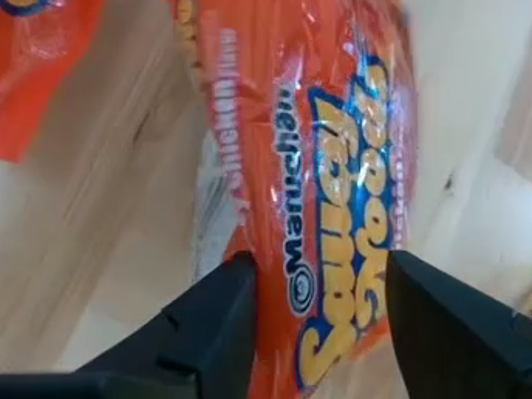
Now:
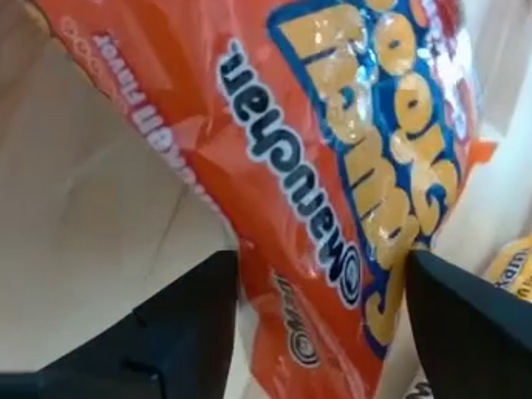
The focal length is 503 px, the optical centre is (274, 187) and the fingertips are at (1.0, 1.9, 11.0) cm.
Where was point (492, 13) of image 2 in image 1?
[522, 84]
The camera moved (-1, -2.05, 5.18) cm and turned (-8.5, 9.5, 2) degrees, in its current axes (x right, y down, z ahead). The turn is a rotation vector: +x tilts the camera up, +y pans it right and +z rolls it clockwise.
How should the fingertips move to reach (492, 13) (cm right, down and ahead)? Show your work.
Same point in image 1: (522, 84)
Lens distortion: small
Corrected for the turn = (522, 84) rotated by (8.5, -9.5, -2) degrees = (428, 5)
Disparity in x = 428 - 492 = -64 px
Pixels from centre = 428 - 274 = 154 px
Depth = (focal length × move right - pixels from centre × move ahead) / disparity = (503 × (-1) - 154 × 5.18) / (-64) = (-503 - 797.72) / (-64) = -1300.72 / (-64) = 20.3 cm
Right of the camera = (x - centre x) × depth / focal length = (492 - 274) × 20.3 / 503 = 8.8 cm
Down from the camera = (y - centre y) × depth / focal length = (13 - 187) × 20.3 / 503 = -7.0 cm
Offset = (right, down, depth) - fingertips = (8.8, -7.0, 20.3) - (1.0, 1.9, 11.0) = (7.8, -8.9, 9.3) cm
Would the fingertips close on that exact spot? no
